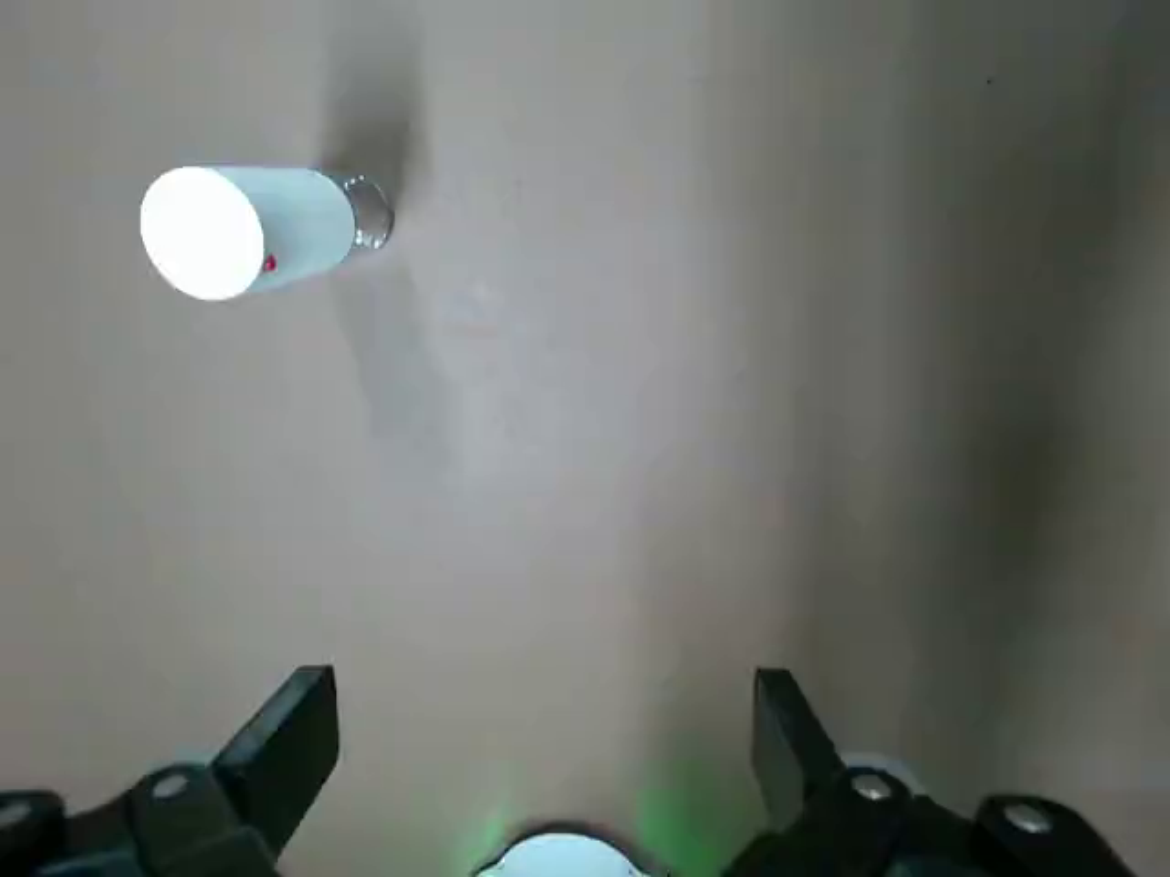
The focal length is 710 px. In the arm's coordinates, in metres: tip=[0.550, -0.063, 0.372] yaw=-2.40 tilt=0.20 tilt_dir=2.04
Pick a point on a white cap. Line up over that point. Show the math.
White cap: at (202, 223)
Going straight down, the gripper lands at: (613, 352)
Error right in the picture ≈ -0.183 m
Error up in the picture ≈ 0.095 m
Picture right, in the arm's axes = (cos(yaw), sin(yaw)) = (cos(-2.40), sin(-2.40)) = (-0.737, -0.675)
Picture up, in the arm's axes = (-sin(yaw), cos(yaw)) = (0.675, -0.737)
Move = error right × picture right + error up × picture up = -0.183 × (-0.737, -0.675) + 0.095 × (0.675, -0.737) = (0.199, 0.054) m
New position = tip + move = (0.550, -0.063) + (0.199, 0.054) = (0.749, -0.009) m
Distance to move = √(0.199² + 0.054²) = 0.206 m
Lined up to begin with (within 0.02 m)? 0.206 ≥ 0.02, so no
